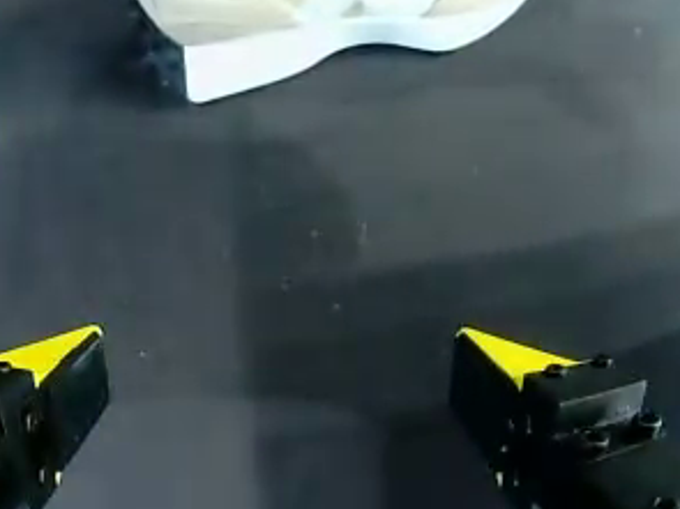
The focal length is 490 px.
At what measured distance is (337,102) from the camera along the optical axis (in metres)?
0.269

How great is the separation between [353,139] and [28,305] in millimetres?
206

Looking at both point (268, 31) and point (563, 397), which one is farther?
point (268, 31)

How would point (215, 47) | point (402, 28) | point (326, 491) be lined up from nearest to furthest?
point (326, 491) < point (215, 47) < point (402, 28)

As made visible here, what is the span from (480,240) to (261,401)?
0.449 ft

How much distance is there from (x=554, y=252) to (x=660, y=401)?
11.5cm

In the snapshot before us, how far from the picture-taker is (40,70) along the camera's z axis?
0.270m

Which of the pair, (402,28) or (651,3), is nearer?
(402,28)

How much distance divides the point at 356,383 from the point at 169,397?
0.090m

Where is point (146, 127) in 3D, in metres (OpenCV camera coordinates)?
(-0.113, -0.072, 0.260)

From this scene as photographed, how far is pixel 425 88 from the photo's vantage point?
27.3 centimetres

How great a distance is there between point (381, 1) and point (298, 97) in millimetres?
74

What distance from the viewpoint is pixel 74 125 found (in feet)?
0.851

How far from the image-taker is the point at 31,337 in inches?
8.84

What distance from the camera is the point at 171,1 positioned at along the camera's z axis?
200 mm

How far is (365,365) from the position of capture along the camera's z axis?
0.759 ft

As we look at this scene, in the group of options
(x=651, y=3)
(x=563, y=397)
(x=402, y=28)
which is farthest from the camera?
(x=651, y=3)

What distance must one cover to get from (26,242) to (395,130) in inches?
8.80

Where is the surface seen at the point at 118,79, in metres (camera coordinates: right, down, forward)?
(-0.140, -0.108, 0.269)

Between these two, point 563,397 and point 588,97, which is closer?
point 563,397

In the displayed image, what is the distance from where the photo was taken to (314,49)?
0.260m

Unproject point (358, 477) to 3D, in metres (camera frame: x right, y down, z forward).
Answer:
(0.011, 0.108, 0.216)

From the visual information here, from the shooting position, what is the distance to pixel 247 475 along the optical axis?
8.45 inches
